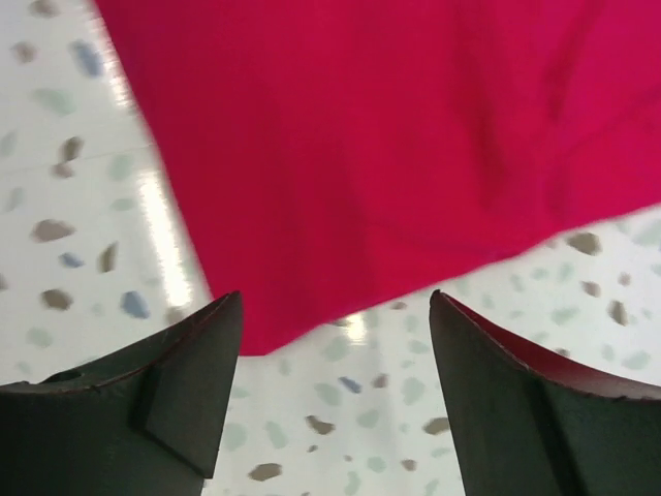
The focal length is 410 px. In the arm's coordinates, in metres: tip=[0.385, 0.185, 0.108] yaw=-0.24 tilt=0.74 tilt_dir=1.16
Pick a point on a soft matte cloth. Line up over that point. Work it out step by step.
Soft matte cloth: at (364, 150)
Going straight down, the gripper lands at: (311, 262)
Error right in the image ≈ 0.030 m
Error up in the image ≈ 0.064 m
Image right, in the arm's axes = (cos(yaw), sin(yaw)) = (cos(-0.24), sin(-0.24)) = (0.971, -0.238)
Image up, in the arm's axes = (-sin(yaw), cos(yaw)) = (0.238, 0.971)
Move = error right * image right + error up * image up = 0.030 * (0.971, -0.238) + 0.064 * (0.238, 0.971) = (0.044, 0.055) m
Target = tip + move = (0.385, 0.185) + (0.044, 0.055) = (0.429, 0.240) m
Distance to move = sqrt(0.044^2 + 0.055^2) = 0.070 m
Lined up to begin with (within 0.02 m)? 0.070 >= 0.02, so no
